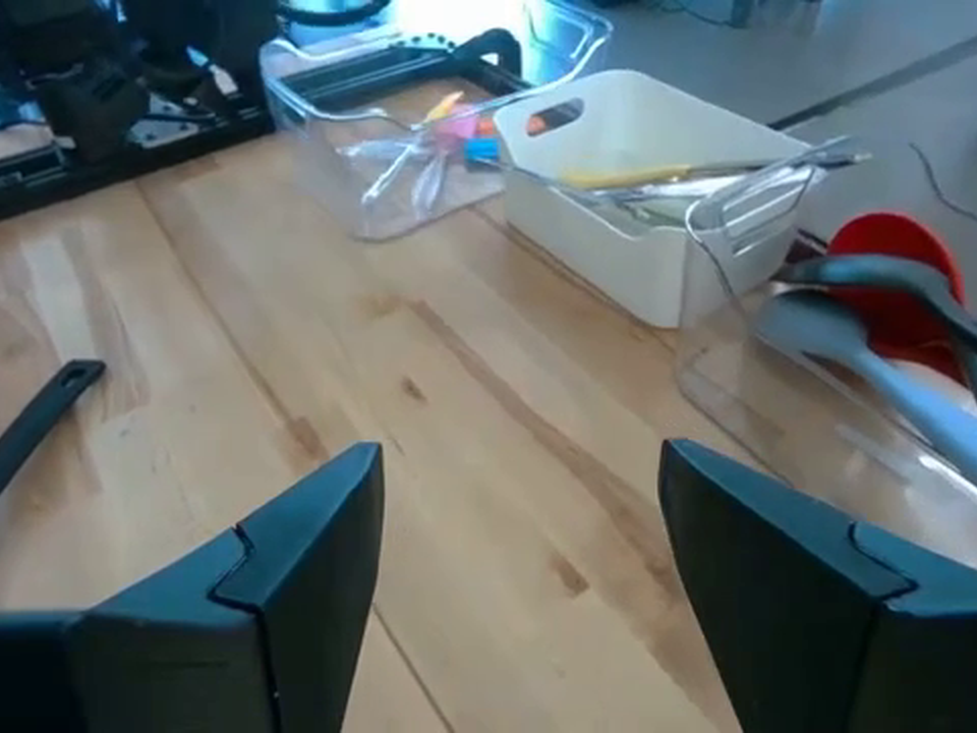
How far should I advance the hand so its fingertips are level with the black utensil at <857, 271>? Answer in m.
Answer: 0.240 m
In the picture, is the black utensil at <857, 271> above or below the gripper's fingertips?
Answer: above
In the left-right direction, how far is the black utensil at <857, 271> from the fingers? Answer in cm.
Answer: 18.9 cm right
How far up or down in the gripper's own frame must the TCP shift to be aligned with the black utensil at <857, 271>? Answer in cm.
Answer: 2.1 cm down
